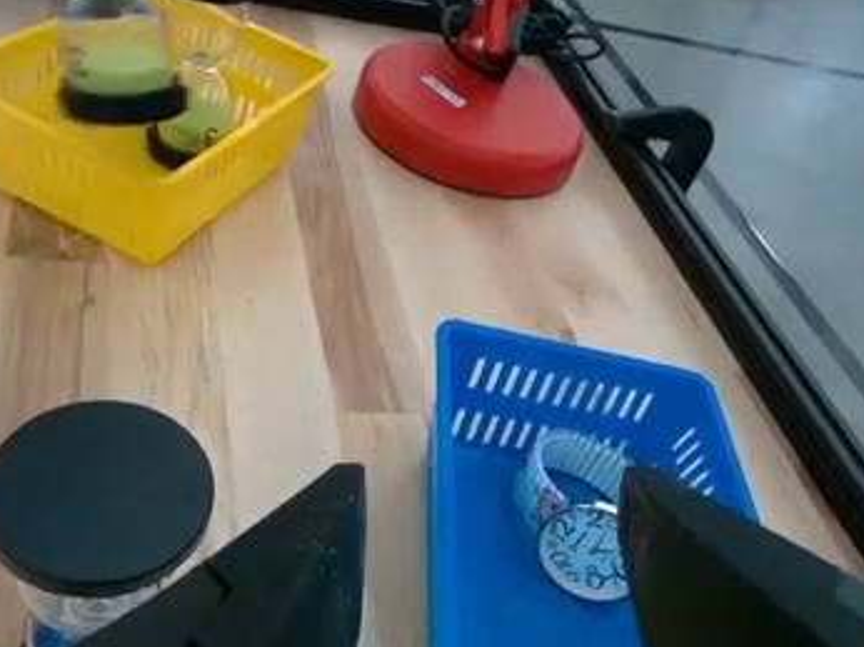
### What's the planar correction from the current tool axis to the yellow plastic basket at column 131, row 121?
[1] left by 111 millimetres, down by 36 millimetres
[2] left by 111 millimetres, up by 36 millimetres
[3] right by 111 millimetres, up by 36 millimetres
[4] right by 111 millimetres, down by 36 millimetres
[2] left by 111 millimetres, up by 36 millimetres

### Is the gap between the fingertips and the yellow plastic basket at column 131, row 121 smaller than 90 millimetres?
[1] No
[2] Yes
[1] No

